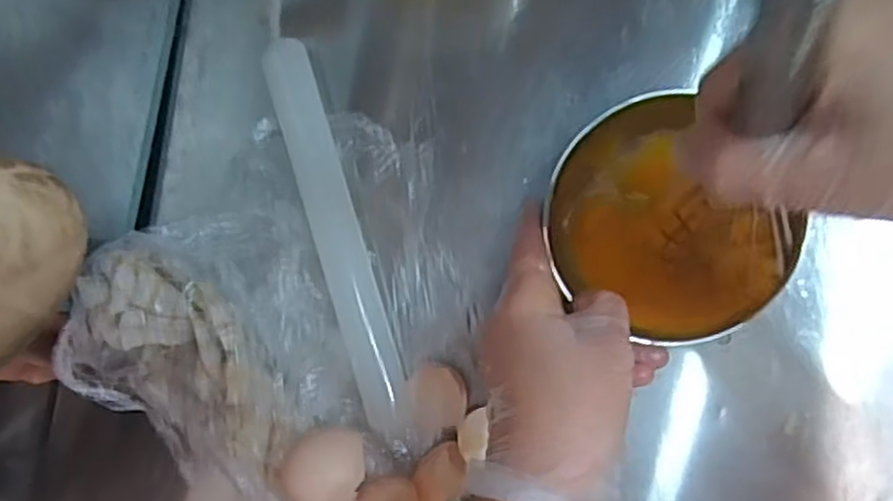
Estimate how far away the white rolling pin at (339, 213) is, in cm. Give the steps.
Edge pixels: (278, 38), (395, 425)
Physical span ≈ 22.4 cm
Span in pixels = sqrt((395 - 278)^2 + (425 - 38)^2) = 404 px
Focal length ≈ 750 px
Depth = focal length * physical span / span in pixels = 750 * 22.4 / 404 = 41.6 cm
